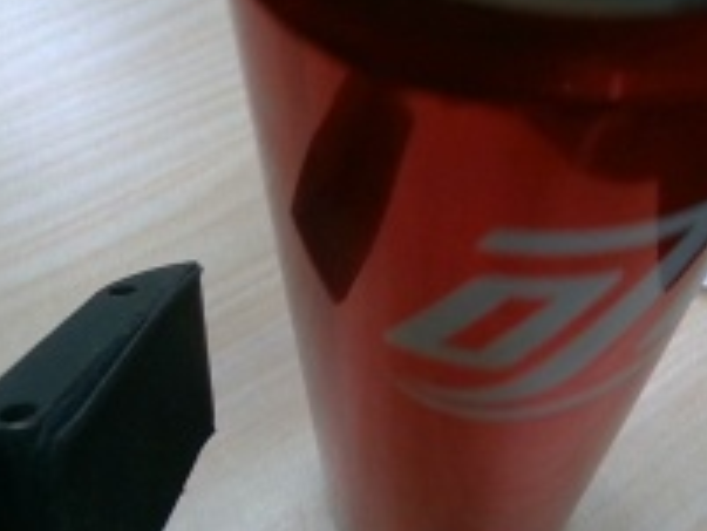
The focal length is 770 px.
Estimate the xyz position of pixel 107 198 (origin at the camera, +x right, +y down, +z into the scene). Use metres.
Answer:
(-0.072, -0.020, 0.234)

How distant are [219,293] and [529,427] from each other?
0.130m

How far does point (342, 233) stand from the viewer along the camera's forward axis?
3.14 inches

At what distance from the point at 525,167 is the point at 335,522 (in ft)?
0.425

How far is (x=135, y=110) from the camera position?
0.257 meters

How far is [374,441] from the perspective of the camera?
11.1 cm

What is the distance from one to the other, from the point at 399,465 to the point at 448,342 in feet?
0.116

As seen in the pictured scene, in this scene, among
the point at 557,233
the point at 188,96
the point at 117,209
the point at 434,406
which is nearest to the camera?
the point at 557,233

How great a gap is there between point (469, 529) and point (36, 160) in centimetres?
18.2

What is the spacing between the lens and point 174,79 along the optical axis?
26.6 cm

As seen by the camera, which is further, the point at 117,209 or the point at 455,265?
the point at 117,209

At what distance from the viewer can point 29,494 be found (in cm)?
6.7

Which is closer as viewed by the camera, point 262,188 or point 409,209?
point 409,209

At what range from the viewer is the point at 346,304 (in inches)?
3.51

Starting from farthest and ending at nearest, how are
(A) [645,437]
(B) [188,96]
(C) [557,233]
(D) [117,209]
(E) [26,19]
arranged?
(E) [26,19] > (B) [188,96] > (D) [117,209] > (A) [645,437] > (C) [557,233]

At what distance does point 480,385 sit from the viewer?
90 millimetres

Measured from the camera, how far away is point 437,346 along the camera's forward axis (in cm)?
8.6

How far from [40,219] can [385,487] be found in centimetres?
15.1

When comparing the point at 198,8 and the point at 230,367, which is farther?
the point at 198,8

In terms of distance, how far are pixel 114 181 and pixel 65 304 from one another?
4.4 cm

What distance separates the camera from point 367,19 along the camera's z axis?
61 millimetres

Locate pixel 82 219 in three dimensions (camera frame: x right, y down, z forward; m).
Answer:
(-0.077, -0.013, 0.230)

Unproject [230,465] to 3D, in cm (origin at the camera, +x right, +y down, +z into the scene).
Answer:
(-2.8, 4.7, 18.3)
